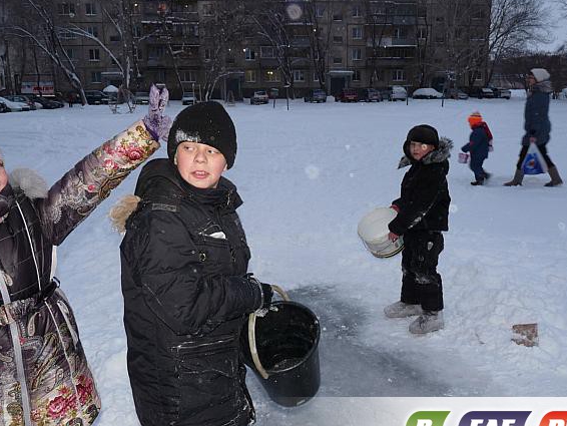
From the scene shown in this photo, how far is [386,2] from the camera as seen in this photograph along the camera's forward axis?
5009cm

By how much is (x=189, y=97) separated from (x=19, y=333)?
1566 inches

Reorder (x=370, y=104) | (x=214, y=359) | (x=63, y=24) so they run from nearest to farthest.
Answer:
1. (x=214, y=359)
2. (x=370, y=104)
3. (x=63, y=24)

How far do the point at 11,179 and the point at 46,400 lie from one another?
0.94 meters

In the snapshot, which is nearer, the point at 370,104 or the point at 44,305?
the point at 44,305

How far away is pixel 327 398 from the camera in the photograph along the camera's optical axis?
332 cm

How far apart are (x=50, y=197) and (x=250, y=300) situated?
100 centimetres

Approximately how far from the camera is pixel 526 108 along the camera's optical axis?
8.88m

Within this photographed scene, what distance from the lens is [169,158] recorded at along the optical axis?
2091 millimetres

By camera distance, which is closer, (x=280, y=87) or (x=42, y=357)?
(x=42, y=357)

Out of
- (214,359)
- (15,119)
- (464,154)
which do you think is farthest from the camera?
(15,119)

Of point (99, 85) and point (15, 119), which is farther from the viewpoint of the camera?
point (99, 85)

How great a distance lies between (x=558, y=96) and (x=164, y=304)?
4449 cm

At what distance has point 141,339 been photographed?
202 cm

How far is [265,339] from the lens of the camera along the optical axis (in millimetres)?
3086

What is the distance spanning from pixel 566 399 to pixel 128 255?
9.14 ft

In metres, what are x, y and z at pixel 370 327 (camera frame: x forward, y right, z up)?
(4.27, 0.71, -0.93)

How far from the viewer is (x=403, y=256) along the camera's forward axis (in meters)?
4.27

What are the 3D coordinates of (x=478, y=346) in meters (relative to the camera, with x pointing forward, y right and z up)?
(3.86, 1.44, -0.98)

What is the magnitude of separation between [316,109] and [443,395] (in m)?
28.3

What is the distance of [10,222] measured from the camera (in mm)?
2138

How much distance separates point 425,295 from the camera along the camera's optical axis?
4.04m

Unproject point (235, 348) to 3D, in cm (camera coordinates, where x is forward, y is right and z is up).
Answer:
(212, -19, -54)
